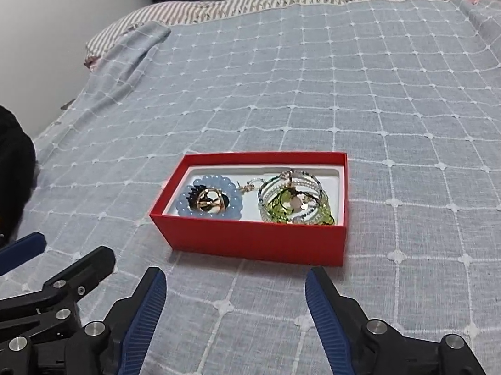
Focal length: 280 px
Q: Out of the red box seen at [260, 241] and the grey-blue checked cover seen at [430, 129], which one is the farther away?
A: the grey-blue checked cover
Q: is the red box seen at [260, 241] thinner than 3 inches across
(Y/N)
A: N
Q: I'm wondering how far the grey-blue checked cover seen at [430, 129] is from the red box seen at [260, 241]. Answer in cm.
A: 31.8 centimeters
